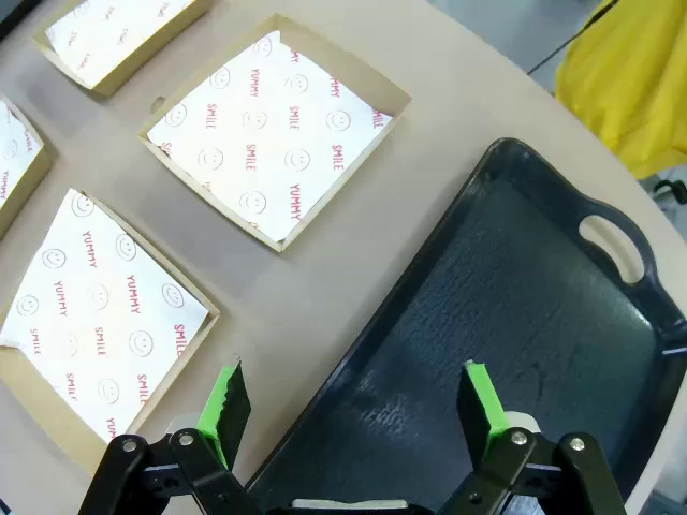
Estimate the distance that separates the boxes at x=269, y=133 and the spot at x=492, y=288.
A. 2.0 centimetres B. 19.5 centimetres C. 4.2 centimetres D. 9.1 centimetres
B
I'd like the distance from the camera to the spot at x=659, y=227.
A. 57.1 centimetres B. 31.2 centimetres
B
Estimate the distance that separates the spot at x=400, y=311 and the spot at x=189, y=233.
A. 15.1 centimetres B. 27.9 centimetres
A
